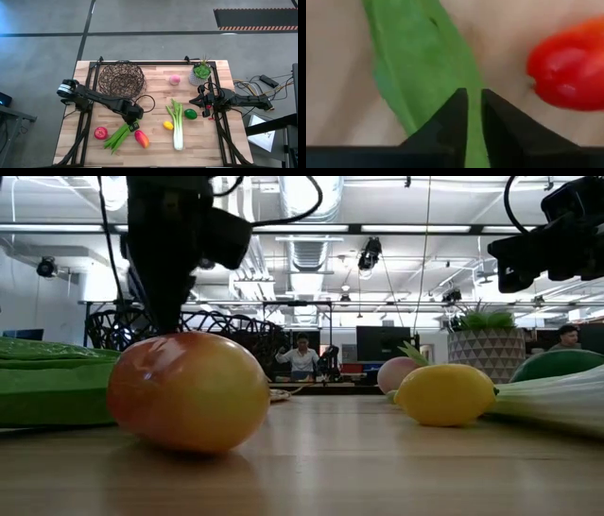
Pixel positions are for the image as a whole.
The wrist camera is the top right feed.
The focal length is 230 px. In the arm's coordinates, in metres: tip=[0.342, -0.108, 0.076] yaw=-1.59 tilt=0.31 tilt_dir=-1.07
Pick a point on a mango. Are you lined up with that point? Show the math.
Mango: pixel (602, 59)
Spot straight below the gripper: (454, 77)
Gap right in the image ≈ 0.088 m
Gap up in the image ≈ 0.011 m
Image right, in the arm's axes = (cos(yaw), sin(yaw)) = (cos(-1.59), sin(-1.59)) = (-0.019, -1.000)
Image up, in the arm's axes = (-sin(yaw), cos(yaw)) = (1.000, -0.019)
Move = gap right × image right + gap up × image up = 0.088 × (-0.019, -1.000) + 0.011 × (1.000, -0.019) = (0.009, -0.088) m
Goal = tip + move = (0.342, -0.108) + (0.009, -0.088) = (0.351, -0.196) m
Distance to move = √(0.009² + (-0.088)²) = 0.088 m
Lined up (within 0.02 m)? 0.088 ≥ 0.02, so no
